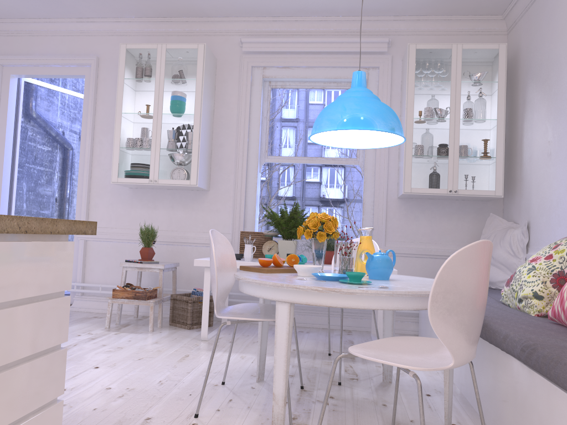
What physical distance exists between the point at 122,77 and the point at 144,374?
113 inches

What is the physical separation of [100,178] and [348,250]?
10.5ft

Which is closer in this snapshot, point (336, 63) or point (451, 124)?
point (451, 124)

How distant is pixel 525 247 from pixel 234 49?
318 cm

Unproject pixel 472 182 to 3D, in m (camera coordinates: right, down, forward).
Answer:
(1.58, -0.25, 4.11)

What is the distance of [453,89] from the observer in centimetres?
418

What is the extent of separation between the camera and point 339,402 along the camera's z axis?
97.6 inches

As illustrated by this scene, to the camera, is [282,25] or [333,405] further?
[282,25]

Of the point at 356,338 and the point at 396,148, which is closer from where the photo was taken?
the point at 356,338

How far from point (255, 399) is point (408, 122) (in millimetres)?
2725

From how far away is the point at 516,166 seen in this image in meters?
4.16

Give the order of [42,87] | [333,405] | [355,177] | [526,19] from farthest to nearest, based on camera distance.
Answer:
1. [355,177]
2. [42,87]
3. [526,19]
4. [333,405]

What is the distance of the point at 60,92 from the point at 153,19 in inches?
65.7

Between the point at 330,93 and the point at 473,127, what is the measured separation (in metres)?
1.41

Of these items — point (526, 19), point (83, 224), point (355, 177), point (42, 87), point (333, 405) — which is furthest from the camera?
point (355, 177)

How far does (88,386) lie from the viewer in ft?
8.34

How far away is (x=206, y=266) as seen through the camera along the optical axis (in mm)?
3710

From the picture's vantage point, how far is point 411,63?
4.23 metres

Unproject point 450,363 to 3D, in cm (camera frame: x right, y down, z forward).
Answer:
(56, 51, 164)

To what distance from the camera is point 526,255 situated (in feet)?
12.5

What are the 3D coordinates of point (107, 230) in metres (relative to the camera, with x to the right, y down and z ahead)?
(-1.75, 0.18, 4.88)

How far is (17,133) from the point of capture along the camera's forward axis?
531cm

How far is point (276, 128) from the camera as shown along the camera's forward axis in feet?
16.1
